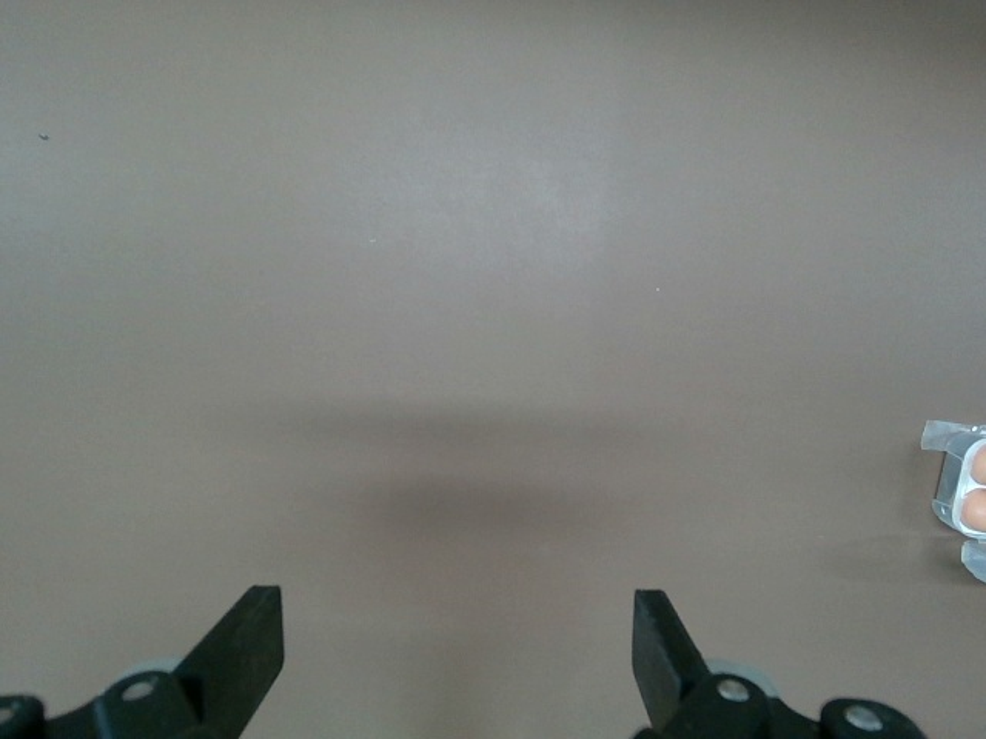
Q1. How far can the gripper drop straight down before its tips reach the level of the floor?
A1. About 42.3 cm

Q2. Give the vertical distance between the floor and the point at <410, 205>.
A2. About 0.0 cm

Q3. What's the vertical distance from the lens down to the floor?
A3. About 57.7 cm

